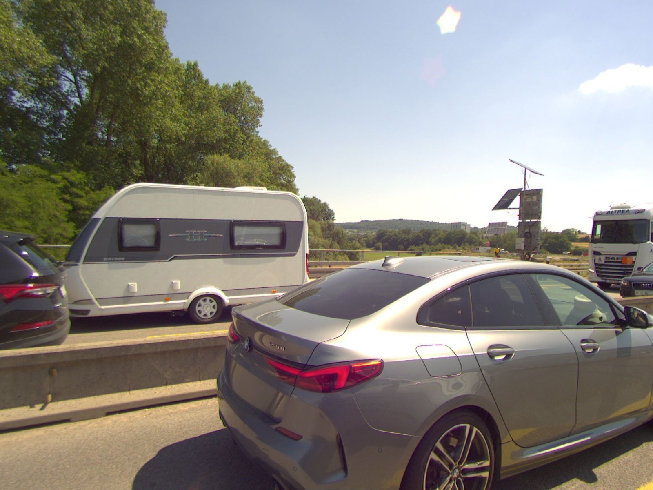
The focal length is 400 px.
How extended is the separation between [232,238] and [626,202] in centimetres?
1705

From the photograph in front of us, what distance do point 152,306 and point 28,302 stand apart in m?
3.43

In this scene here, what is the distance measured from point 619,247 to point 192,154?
47.2 meters

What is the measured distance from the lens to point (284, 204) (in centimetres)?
837

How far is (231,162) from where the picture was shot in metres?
39.8

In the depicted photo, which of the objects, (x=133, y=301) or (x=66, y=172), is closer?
(x=133, y=301)

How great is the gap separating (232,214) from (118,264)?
2.15 meters

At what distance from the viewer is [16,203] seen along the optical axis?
23.8 metres

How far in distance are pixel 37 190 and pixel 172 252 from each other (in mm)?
23032

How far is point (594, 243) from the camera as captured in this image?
1799cm

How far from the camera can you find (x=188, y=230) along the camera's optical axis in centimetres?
745

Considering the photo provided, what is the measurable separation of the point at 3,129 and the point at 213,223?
38.0 meters

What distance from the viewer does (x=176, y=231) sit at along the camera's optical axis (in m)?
7.39

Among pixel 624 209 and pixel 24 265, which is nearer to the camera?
pixel 24 265

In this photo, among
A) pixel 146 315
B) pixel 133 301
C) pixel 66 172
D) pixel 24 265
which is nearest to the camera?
pixel 24 265

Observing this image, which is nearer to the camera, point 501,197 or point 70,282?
point 70,282

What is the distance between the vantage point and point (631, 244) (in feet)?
54.7

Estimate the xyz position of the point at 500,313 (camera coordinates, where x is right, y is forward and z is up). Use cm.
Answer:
(126, 288, -48)

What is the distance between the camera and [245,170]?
147 ft

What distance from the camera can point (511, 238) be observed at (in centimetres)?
2287

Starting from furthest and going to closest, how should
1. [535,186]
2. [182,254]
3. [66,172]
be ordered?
[66,172] > [535,186] > [182,254]

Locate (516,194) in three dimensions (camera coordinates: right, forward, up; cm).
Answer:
(1109, 2328, 282)

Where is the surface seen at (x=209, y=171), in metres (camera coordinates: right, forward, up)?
(-11.60, 40.28, 7.05)
